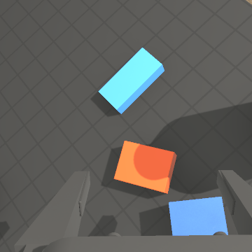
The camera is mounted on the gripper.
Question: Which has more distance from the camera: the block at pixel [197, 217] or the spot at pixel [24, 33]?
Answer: The spot at pixel [24, 33]

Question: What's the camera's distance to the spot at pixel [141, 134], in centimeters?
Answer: Approximately 29.0 centimeters

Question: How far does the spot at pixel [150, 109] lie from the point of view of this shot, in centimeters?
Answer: Approximately 29.3 centimeters

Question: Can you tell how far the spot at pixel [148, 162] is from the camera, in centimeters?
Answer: Approximately 26.1 centimeters

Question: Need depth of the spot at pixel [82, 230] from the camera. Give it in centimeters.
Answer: Approximately 28.2 centimeters

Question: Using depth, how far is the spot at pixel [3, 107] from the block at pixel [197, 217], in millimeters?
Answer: Approximately 239 millimeters

